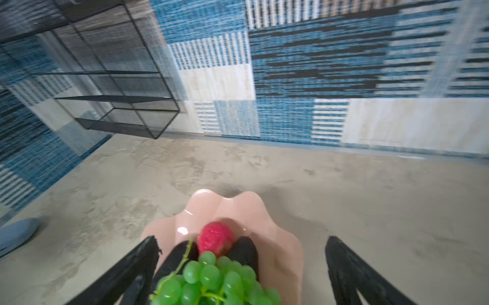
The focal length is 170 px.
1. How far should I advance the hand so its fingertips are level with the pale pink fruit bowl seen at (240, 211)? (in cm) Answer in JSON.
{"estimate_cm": 15.6}
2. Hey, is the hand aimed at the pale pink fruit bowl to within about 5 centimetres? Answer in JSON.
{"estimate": false}
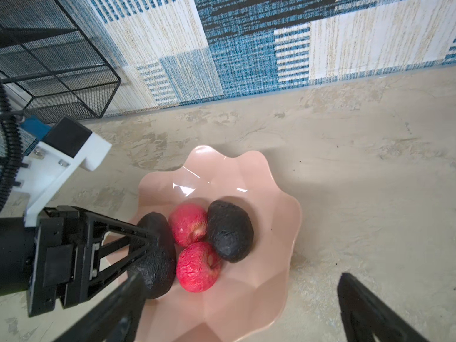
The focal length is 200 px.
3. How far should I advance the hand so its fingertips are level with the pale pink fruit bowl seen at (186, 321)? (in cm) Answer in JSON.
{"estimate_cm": 7.0}
